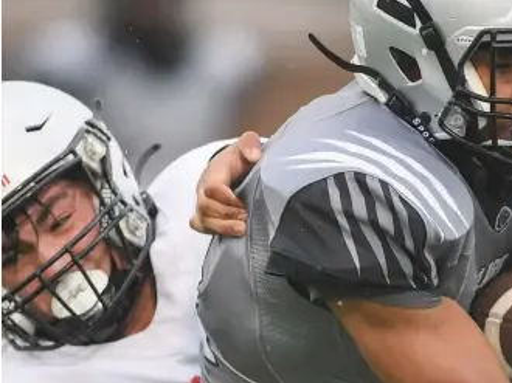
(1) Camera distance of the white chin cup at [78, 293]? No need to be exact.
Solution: Roughly 2.20 meters.
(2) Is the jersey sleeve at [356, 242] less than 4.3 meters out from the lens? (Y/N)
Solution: Y.
